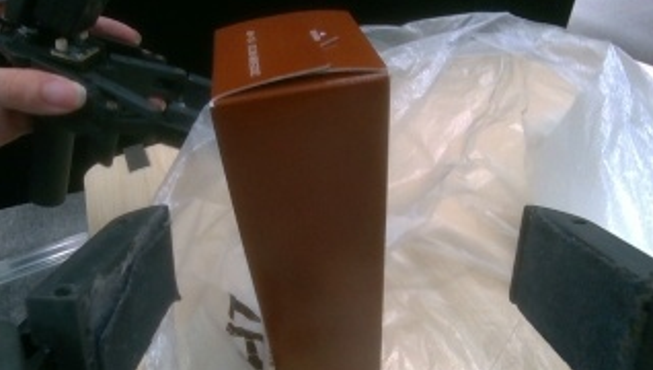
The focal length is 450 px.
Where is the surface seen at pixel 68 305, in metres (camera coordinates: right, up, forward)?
(-0.036, -0.017, 0.060)

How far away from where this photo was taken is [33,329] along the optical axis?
6.1cm

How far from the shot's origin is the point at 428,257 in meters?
0.301

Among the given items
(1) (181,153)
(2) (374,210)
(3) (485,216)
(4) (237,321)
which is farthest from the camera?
(3) (485,216)

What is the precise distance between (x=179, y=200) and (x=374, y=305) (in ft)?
0.289

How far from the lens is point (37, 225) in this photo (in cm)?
135.1

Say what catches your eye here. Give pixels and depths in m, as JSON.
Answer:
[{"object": "brown box", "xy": [302, 208], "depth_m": 0.138}]

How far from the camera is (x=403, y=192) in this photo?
0.251 m

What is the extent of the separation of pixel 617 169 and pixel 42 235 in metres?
1.524

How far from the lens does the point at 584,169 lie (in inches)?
6.80

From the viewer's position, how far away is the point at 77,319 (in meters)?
0.060

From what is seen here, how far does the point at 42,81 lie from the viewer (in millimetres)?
220

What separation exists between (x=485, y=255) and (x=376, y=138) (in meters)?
0.201

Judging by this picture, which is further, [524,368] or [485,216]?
[485,216]

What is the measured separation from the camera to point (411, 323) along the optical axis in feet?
0.870

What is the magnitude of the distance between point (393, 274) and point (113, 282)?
0.237m

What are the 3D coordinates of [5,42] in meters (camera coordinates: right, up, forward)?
(-0.169, 0.075, 0.226)

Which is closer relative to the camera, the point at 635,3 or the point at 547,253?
the point at 547,253
